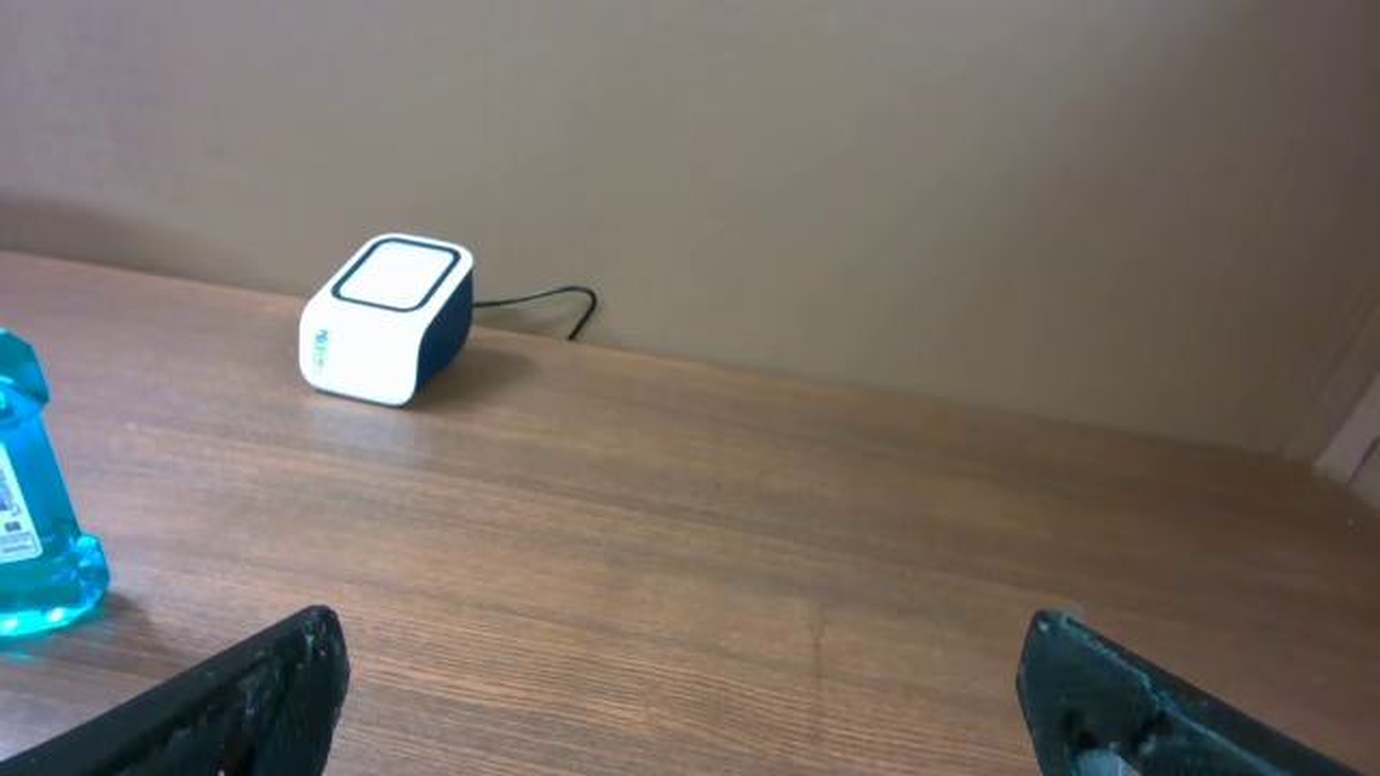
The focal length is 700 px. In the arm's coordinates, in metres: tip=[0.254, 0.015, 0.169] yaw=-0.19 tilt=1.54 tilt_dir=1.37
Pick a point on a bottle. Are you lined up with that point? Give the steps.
Bottle: pixel (54, 572)
Where the gripper would land if lowered vertically: below the picture
Offset right in the picture ≈ -0.239 m
Offset up in the picture ≈ 0.152 m
Picture right, in the arm's axes = (cos(yaw), sin(yaw)) = (cos(-0.19), sin(-0.19)) = (0.982, -0.189)
Picture up, in the arm's axes = (-sin(yaw), cos(yaw)) = (0.189, 0.982)
Move = offset right × picture right + offset up × picture up = -0.239 × (0.982, -0.189) + 0.152 × (0.189, 0.982) = (-0.206, 0.194) m
Goal = tip + move = (0.254, 0.015) + (-0.206, 0.194) = (0.048, 0.209) m
Distance to move = √((-0.206)² + 0.194²) = 0.283 m
Lined up (within 0.02 m)? 0.283 ≥ 0.02, so no
